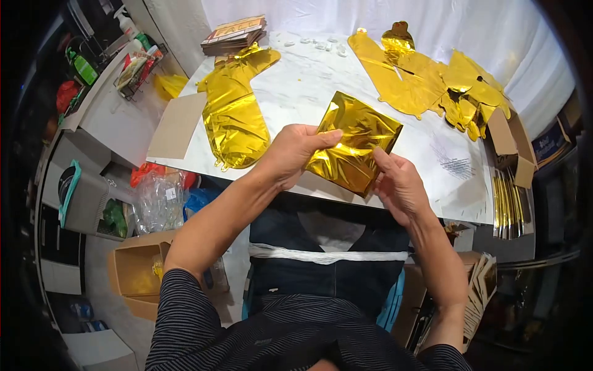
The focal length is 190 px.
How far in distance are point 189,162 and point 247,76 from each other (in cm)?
28.7

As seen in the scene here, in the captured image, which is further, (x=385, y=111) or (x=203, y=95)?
(x=203, y=95)

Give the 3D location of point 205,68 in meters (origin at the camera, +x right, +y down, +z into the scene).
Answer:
(-0.327, -0.382, 0.519)

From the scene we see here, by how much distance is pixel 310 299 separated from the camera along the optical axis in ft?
1.216

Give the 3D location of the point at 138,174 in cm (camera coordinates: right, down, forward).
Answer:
(-87.4, -2.4, 75.4)

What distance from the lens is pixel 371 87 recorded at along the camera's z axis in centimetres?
42.8

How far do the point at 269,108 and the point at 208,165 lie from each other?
0.191 m

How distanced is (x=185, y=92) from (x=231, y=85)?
0.573ft

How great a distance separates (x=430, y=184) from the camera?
1.094 feet

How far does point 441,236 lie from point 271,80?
20.37 inches

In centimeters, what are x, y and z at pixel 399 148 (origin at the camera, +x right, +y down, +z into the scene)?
(21.6, -6.5, 36.5)

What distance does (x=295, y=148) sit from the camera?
24.5 centimetres

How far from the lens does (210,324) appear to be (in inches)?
6.78

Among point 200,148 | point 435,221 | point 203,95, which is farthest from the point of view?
point 203,95

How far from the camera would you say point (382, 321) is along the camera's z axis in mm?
489

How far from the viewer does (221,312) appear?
27.89 inches

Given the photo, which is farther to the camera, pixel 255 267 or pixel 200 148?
pixel 255 267

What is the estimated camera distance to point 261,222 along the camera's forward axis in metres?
0.524

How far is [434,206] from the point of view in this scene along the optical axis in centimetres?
31.9

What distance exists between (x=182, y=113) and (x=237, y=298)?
0.866 metres

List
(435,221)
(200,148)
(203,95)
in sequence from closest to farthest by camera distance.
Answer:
(435,221) → (200,148) → (203,95)

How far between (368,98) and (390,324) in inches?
28.92

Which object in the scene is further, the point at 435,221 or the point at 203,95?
the point at 203,95
